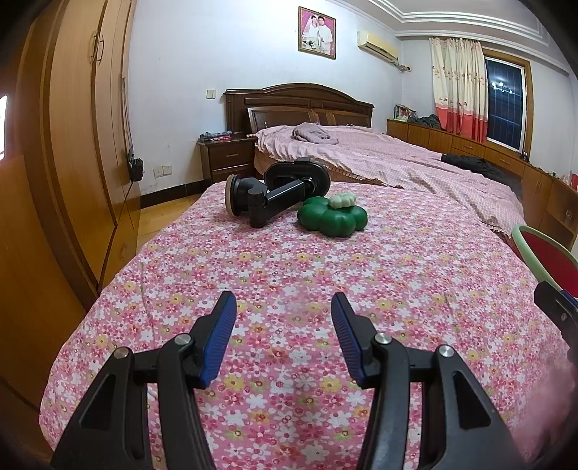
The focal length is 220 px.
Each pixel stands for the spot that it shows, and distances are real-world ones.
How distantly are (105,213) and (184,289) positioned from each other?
2.424ft

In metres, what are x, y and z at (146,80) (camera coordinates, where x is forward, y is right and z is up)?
(1.263, -1.214, 1.375)

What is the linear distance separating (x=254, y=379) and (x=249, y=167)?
1.865 m

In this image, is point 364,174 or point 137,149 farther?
point 137,149

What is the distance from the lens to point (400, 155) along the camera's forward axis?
133.3 centimetres

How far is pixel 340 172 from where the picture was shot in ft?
3.524

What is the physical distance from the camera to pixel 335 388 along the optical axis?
0.376 feet

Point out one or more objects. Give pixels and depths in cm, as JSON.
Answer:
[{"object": "black holder", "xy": [267, 197], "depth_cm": 28.5}, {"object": "floral table", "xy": [325, 275], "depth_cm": 21.1}]

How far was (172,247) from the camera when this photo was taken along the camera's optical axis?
0.246 m

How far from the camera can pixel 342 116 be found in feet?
7.866

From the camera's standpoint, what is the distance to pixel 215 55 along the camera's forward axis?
1463 millimetres

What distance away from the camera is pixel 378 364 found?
6.6 cm

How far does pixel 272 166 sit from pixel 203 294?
0.826ft

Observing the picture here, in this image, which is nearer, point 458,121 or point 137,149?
point 137,149

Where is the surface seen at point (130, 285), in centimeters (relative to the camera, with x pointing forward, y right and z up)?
(18.3, -16.0, -4.8)

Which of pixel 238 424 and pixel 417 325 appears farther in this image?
pixel 417 325

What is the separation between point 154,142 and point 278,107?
1251 millimetres

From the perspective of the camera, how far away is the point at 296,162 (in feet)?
1.144
